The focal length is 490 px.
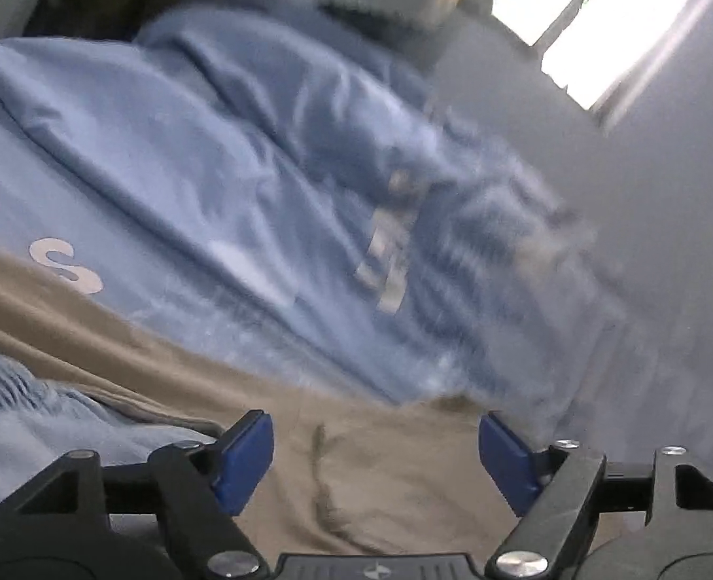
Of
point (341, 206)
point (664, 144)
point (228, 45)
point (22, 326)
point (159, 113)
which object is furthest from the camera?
point (664, 144)

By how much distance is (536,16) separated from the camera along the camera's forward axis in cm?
109.3

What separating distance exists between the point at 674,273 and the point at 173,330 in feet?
4.292

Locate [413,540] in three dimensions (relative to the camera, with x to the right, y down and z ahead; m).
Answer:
(0.034, 0.153, 0.268)

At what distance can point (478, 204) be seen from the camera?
73.1 centimetres

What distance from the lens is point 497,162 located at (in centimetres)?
95.1

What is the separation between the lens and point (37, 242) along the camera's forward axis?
291 mm

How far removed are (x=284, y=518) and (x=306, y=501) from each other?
22 mm

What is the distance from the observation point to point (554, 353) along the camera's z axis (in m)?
0.681

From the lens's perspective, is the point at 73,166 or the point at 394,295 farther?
the point at 394,295

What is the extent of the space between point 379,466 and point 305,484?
0.078m

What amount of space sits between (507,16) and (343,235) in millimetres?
930

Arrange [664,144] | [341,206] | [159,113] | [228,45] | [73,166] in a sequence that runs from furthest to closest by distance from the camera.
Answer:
1. [664,144]
2. [228,45]
3. [341,206]
4. [159,113]
5. [73,166]

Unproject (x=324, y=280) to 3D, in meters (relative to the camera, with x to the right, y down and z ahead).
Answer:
(-0.035, -0.010, 0.531)

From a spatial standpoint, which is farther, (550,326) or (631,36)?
(631,36)

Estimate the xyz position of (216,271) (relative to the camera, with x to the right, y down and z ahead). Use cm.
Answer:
(-11.9, -1.6, 40.1)

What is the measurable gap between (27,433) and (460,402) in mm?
403

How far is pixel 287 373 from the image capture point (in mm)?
376

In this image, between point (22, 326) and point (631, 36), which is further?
point (631, 36)

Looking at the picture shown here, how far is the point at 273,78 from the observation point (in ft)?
2.317

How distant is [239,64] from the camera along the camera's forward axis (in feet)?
2.290

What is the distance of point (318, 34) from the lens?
2.999ft

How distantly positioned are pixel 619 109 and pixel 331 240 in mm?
935
